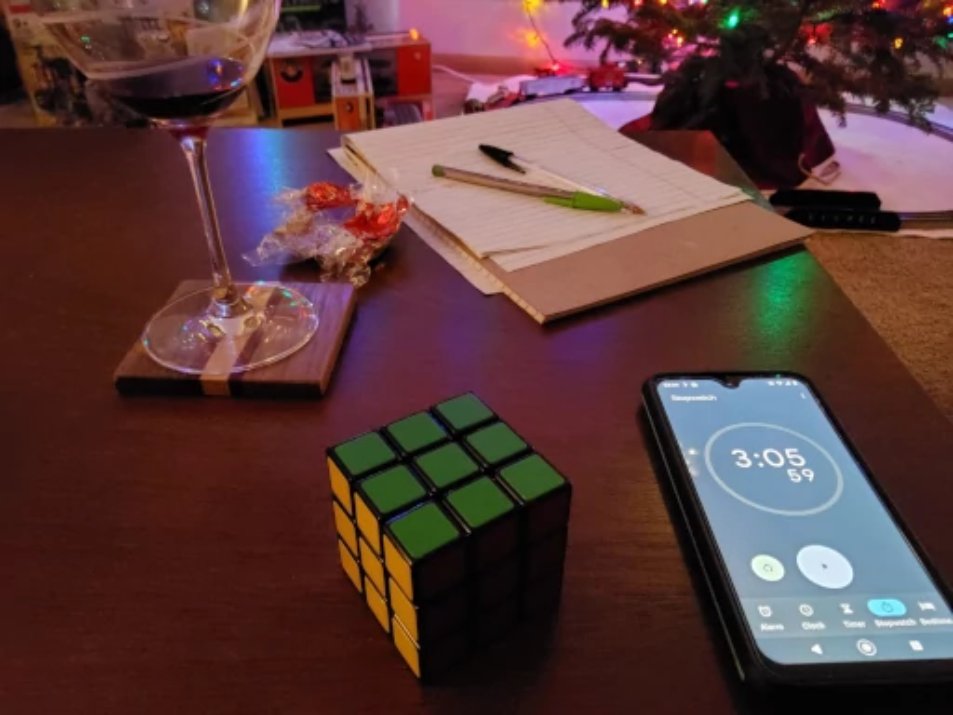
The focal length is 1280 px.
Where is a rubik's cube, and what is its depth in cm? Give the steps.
Position in the image: (447, 529)
Endpoints: (425, 414), (473, 648)
Apparent size = √((473 − 425)² + (648 − 414)²) = 239 px
Physical size ≈ 8.6 cm
Depth = focal length × physical size ÷ apparent size = 1280 × 8.6 ÷ 239 = 46.1 cm
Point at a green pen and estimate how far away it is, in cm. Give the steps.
Position in the image: (533, 190)
Endpoints: (432, 170), (622, 207)
Apparent size = √((622 − 432)² + (207 − 170)²) = 194 px
Physical size ≈ 10.9 cm
Depth = focal length × physical size ÷ apparent size = 1280 × 10.9 ÷ 194 = 71.9 cm
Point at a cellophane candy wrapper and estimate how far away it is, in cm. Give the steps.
Position in the image: (334, 228)
Endpoints: (244, 256), (408, 207)
Apparent size = √((408 − 244)² + (256 − 207)²) = 171 px
Physical size ≈ 9.1 cm
Depth = focal length × physical size ÷ apparent size = 1280 × 9.1 ÷ 171 = 68.1 cm
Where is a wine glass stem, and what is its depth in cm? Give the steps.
Position in the image: (213, 233)
Endpoints: (188, 133), (231, 317)
Apparent size = √((231 − 188)² + (317 − 133)²) = 189 px
Physical size ≈ 9.0 cm
Depth = focal length × physical size ÷ apparent size = 1280 × 9.0 ÷ 189 = 61.0 cm
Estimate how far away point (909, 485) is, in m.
0.530
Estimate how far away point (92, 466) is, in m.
0.540
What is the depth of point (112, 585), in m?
0.492
